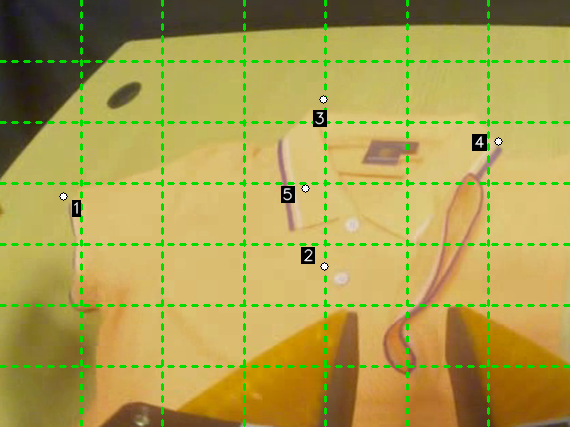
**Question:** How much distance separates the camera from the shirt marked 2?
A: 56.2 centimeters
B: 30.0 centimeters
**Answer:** B

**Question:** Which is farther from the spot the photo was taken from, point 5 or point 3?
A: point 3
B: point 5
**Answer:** A

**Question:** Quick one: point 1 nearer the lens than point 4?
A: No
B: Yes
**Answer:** A

